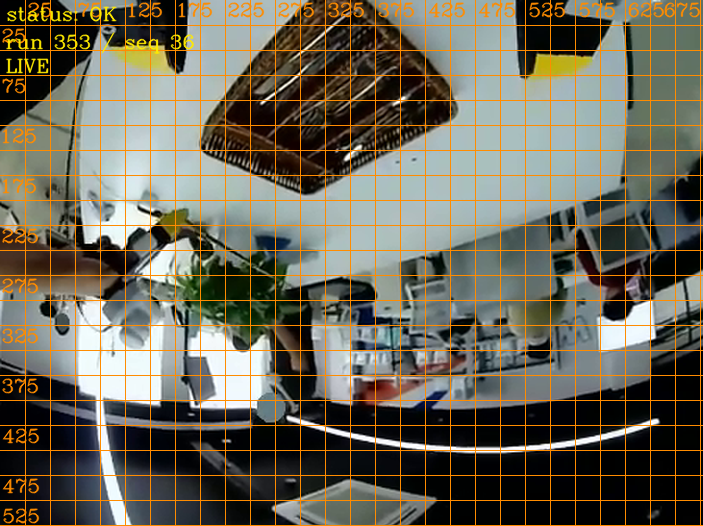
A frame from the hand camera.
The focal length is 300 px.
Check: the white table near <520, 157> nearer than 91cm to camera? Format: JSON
{"result": true}
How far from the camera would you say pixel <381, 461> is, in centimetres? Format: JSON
{"result_cm": 340.4}
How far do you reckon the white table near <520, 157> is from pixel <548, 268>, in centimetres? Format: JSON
{"result_cm": 63.8}
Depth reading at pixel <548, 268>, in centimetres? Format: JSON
{"result_cm": 97.8}
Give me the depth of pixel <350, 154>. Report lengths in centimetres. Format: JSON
{"result_cm": 51.4}
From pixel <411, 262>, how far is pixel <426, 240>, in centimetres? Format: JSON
{"result_cm": 236.3}
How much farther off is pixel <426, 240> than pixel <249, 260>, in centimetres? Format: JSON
{"result_cm": 16.0}
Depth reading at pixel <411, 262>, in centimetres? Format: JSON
{"result_cm": 333.9}
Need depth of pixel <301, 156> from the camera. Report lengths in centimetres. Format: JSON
{"result_cm": 47.7}
